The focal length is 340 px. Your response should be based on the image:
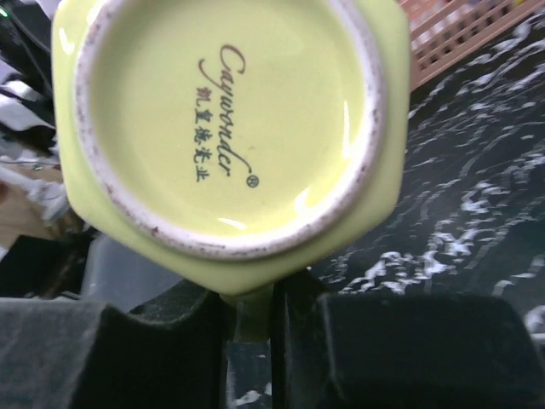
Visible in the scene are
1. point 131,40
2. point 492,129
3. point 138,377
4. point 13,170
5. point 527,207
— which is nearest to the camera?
point 138,377

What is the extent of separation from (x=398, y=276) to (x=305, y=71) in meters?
0.373

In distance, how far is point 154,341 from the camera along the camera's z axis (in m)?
0.041

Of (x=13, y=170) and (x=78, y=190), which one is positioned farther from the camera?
(x=13, y=170)

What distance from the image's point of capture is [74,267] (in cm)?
147.7

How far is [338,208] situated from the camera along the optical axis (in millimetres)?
74

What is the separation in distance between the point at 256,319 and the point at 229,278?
0.038 meters

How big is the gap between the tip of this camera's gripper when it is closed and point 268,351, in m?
0.365

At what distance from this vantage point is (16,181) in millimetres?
1392

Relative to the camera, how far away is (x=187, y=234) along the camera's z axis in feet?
0.231

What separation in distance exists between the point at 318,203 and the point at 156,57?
4.7cm

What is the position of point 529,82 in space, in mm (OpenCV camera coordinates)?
(321, -157, 415)

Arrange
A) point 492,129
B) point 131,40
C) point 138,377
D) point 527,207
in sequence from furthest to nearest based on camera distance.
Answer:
point 492,129
point 527,207
point 131,40
point 138,377

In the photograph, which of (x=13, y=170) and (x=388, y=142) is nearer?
(x=388, y=142)

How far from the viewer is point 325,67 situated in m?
0.072

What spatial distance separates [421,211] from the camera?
0.421 metres

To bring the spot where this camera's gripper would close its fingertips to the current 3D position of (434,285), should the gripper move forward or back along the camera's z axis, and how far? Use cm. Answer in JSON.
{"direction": "forward", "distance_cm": 21.9}

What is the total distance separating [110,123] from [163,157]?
1.2cm

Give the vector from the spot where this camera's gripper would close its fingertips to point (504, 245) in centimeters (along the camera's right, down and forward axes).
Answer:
(24.8, 2.3, 19.4)

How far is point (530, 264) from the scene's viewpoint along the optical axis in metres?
0.322

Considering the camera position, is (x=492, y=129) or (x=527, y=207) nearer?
(x=527, y=207)

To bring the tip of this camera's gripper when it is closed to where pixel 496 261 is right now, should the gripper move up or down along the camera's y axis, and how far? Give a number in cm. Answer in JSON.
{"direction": "down", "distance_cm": 3.8}

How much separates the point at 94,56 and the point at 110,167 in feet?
0.073

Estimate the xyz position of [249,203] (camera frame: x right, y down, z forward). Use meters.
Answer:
(-0.005, -0.001, 0.073)

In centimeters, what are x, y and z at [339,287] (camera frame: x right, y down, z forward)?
(8.7, 10.5, 44.1)

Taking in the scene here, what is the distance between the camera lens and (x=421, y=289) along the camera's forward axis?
1.232 feet
